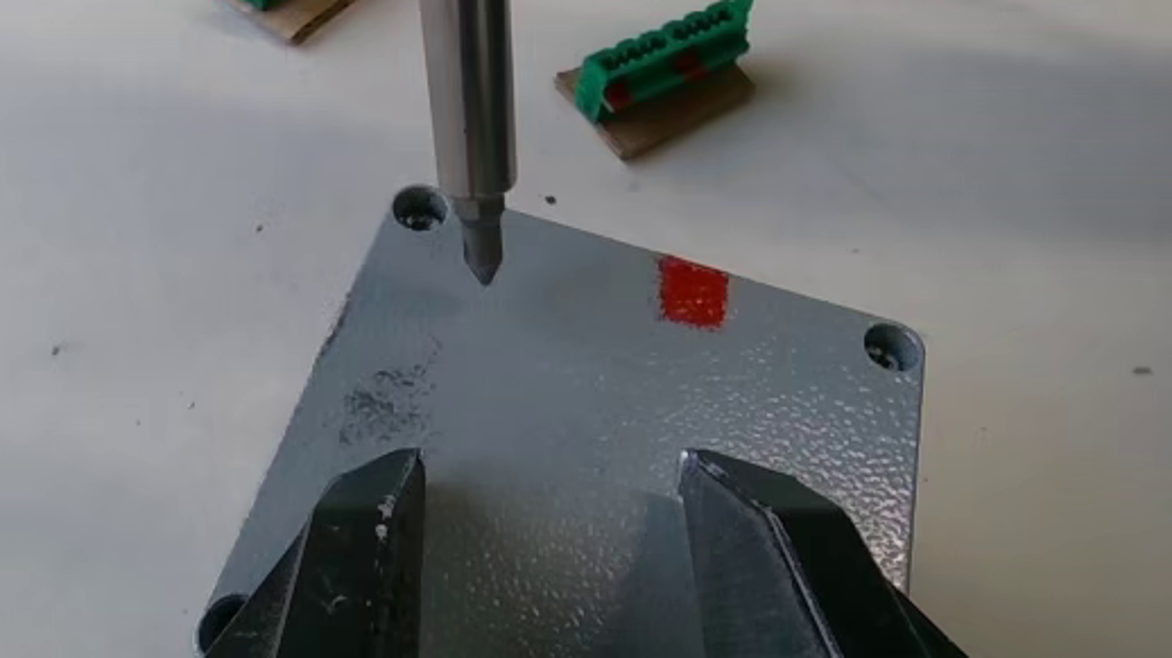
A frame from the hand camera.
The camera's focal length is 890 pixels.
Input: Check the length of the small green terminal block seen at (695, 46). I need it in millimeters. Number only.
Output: 45
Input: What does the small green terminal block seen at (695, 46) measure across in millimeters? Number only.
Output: 13
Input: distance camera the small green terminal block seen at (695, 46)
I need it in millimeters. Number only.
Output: 205
